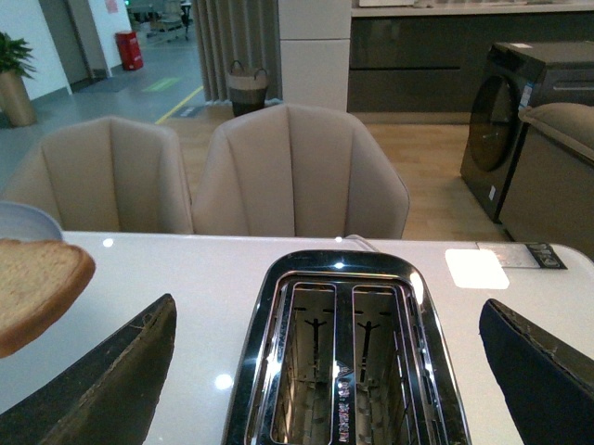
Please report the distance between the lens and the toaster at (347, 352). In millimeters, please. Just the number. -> 275
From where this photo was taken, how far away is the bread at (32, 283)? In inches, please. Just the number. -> 9.3
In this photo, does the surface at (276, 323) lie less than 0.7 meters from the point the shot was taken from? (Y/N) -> Y
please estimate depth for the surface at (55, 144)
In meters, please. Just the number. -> 0.850
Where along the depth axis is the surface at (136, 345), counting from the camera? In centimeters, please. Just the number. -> 7.8
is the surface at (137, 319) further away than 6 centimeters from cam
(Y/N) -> Y
